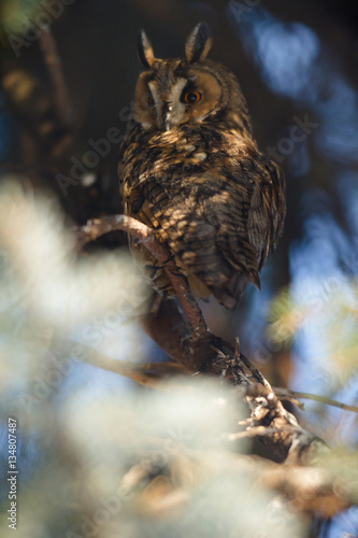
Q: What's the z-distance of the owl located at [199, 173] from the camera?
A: around 72.0 centimetres
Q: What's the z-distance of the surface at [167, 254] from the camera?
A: around 69.0 centimetres
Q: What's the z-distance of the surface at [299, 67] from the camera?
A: around 93.6 centimetres
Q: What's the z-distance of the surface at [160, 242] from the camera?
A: around 68.8 centimetres
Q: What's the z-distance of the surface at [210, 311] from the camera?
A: around 89.7 centimetres
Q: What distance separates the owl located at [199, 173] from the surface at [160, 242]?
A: around 9.6 centimetres
